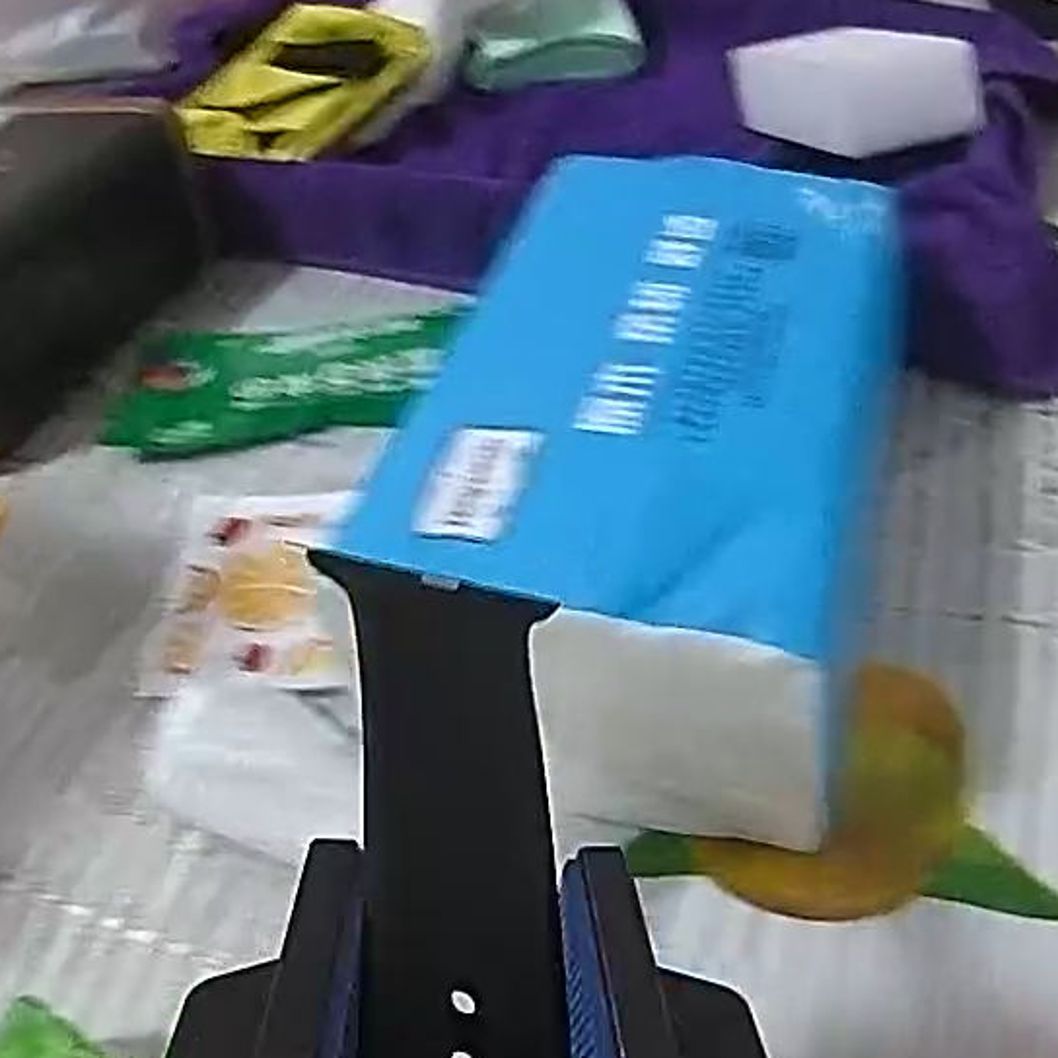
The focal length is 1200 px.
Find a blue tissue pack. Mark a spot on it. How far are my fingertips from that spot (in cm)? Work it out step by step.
Where the fingertips would meet: pixel (477, 904), depth ≈ 12.9 cm
Blue tissue pack: pixel (652, 423), depth ≈ 20.8 cm
Forward = object depth - fingertip depth = 20.8 - 12.9 = 7.9 cm
Right of the fingertips ≈ 3.1 cm
Down from the fingertips ≈ -6.3 cm
Straight-line distance = √(forward² + right² + down²) = √(7.9² + 3.1² + (-6.3)²) = 10.6 cm
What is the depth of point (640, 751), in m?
0.203
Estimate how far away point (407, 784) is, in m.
0.135
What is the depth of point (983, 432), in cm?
28.1
